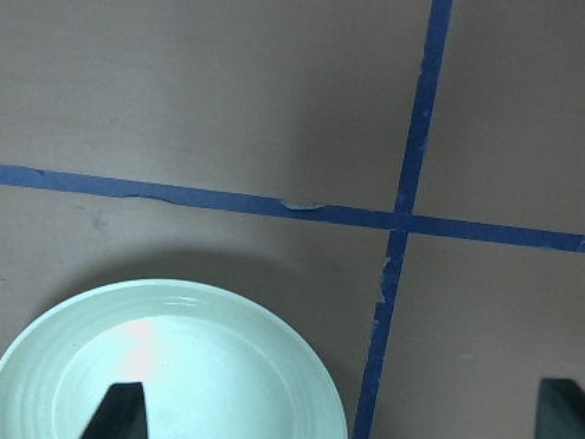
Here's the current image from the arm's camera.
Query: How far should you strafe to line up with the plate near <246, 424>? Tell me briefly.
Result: Looks like 4.2 cm left.
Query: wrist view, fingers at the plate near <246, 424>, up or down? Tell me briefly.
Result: Down, in the image.
